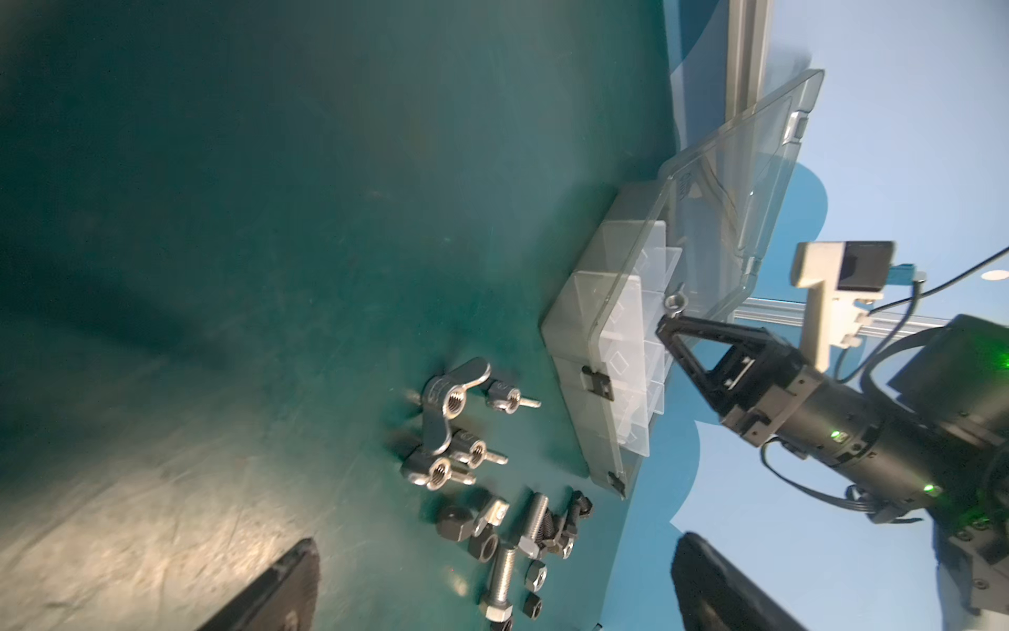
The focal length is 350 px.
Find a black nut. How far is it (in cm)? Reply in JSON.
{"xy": [453, 516], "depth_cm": 21.4}
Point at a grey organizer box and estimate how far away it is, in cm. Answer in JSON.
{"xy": [594, 334], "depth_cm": 24.8}
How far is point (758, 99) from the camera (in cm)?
35.8
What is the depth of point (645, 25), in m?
0.320
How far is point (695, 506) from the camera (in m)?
0.727
